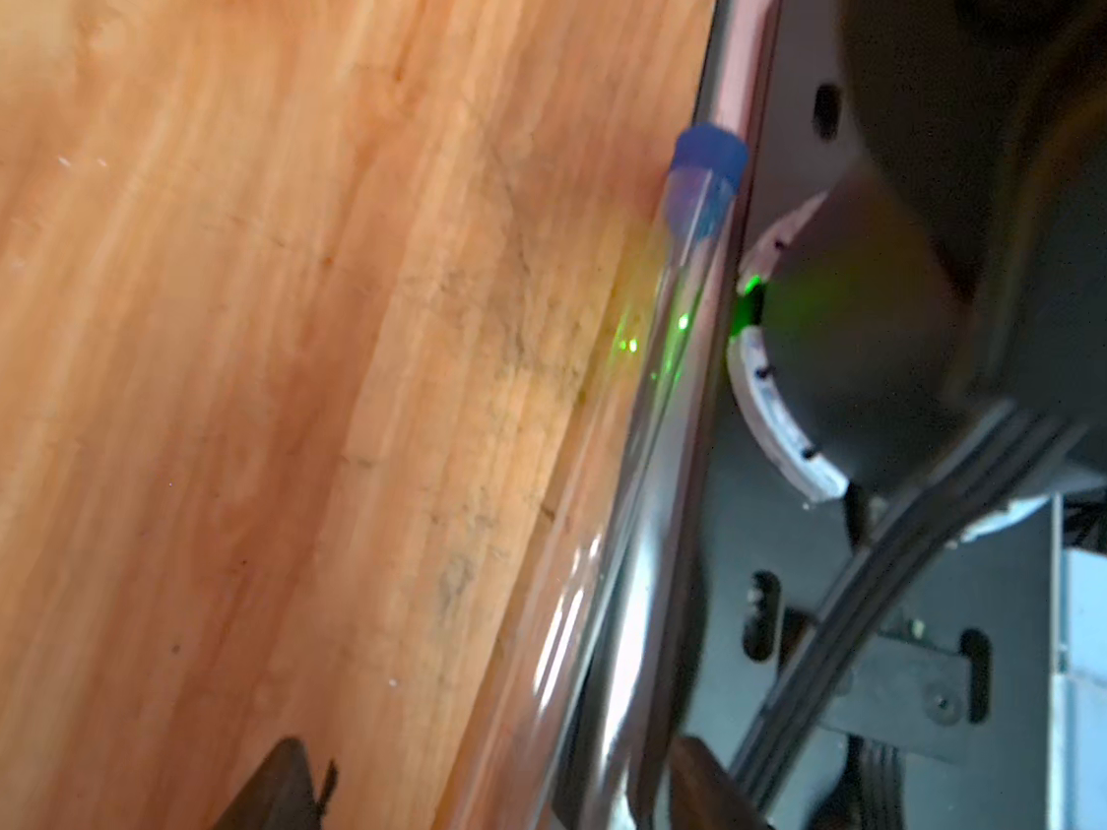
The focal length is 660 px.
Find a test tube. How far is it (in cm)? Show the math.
Pixel: (553, 622)
Endpoints: (538, 552), (615, 576)
Size in pixels = √((615 - 538)² + (576 - 552)²) = 81 px
Real size ≈ 1.6 cm
Distance = focal length × real size / size in pixels = 660 × 1.6 / 81 = 13.0 cm
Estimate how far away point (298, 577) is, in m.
0.133
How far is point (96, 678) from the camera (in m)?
0.128
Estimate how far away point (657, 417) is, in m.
0.144
